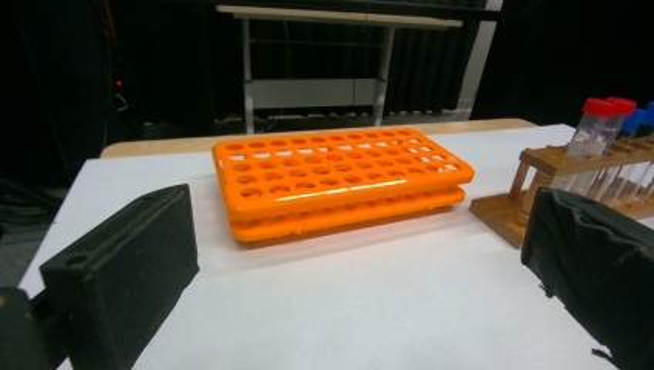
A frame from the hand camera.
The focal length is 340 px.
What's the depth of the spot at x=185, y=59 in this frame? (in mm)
1570 mm
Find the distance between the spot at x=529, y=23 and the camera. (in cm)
127.5 cm
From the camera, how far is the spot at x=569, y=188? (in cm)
31.1 cm
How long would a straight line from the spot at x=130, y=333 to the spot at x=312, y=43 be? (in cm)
211.1 cm
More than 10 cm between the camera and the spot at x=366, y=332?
Yes
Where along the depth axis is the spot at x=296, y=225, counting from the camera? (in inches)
11.1 in
